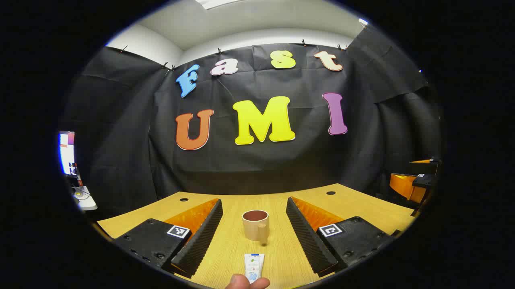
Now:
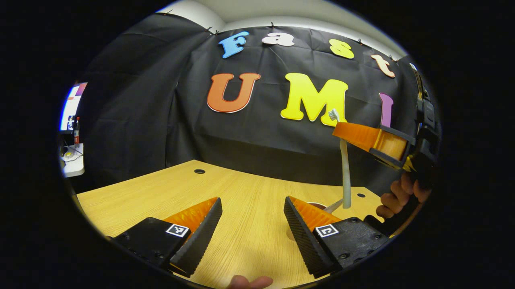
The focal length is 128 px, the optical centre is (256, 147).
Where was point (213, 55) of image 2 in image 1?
[173, 94]
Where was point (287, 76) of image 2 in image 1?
[234, 106]
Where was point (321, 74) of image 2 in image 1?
[264, 95]
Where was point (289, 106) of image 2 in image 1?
[240, 133]
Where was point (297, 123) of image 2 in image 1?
[251, 146]
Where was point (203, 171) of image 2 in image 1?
[187, 199]
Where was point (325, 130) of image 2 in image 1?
[275, 146]
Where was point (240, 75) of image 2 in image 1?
[198, 113]
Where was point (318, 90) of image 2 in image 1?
[262, 112]
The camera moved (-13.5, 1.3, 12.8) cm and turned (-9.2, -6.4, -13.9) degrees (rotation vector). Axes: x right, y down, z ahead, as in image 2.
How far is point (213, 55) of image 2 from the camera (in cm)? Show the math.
Same point in image 1: (173, 94)
Lens distortion: too large to triangulate
Depth by eye ≈ 61.7 cm
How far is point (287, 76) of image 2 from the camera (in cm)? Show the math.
Same point in image 1: (234, 106)
Lens distortion: too large to triangulate
Depth by eye ≈ 57.5 cm
